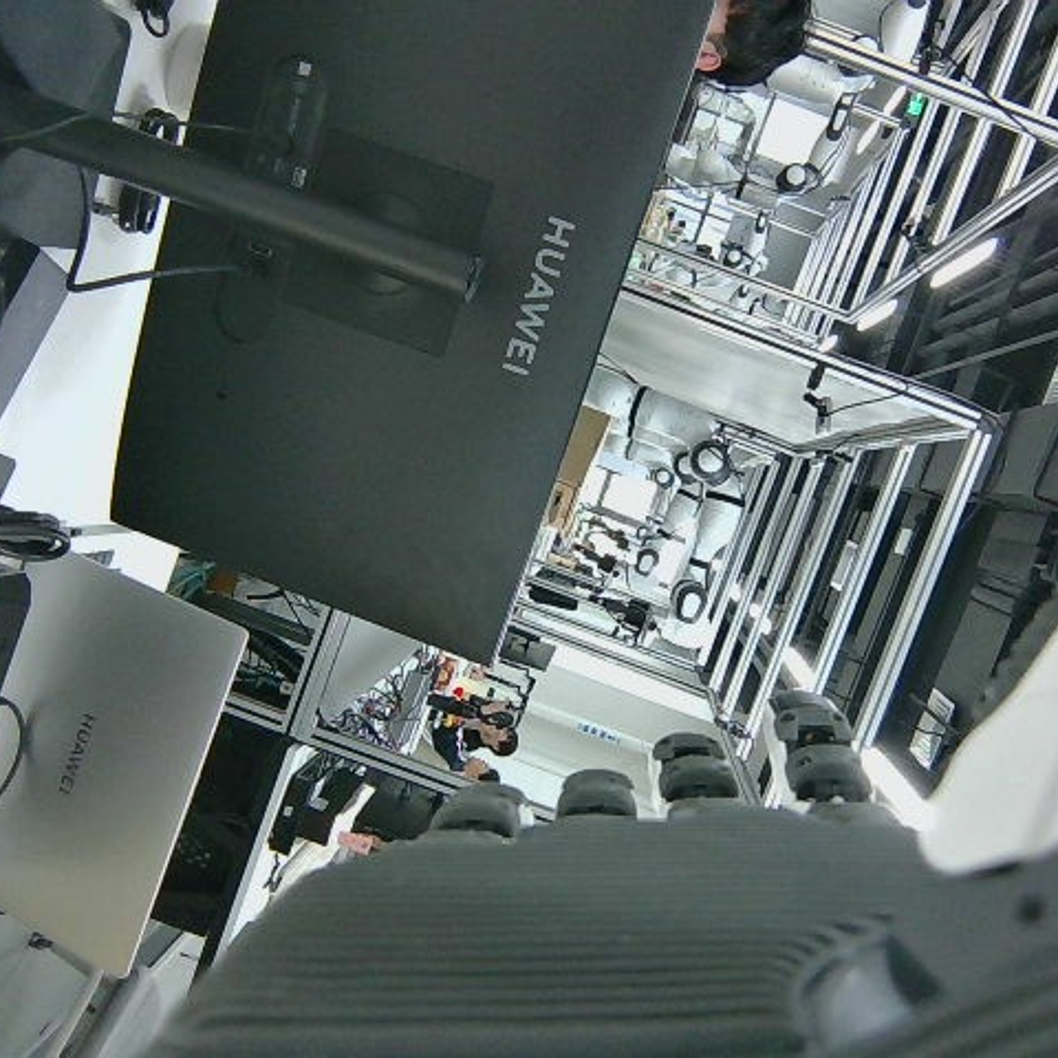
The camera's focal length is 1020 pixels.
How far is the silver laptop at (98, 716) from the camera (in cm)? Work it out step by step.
Physical size ≈ 30.3 cm
Edge pixels: (26, 922), (144, 588)
Apparent size = √((144 − 26)² + (922 − 588)²) = 354 px
Distance from the camera = focal length × physical size / apparent size = 1020 × 30.3 / 354 = 87.3 cm
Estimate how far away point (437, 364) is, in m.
0.70
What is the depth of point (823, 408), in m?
2.20
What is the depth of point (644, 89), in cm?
65.7
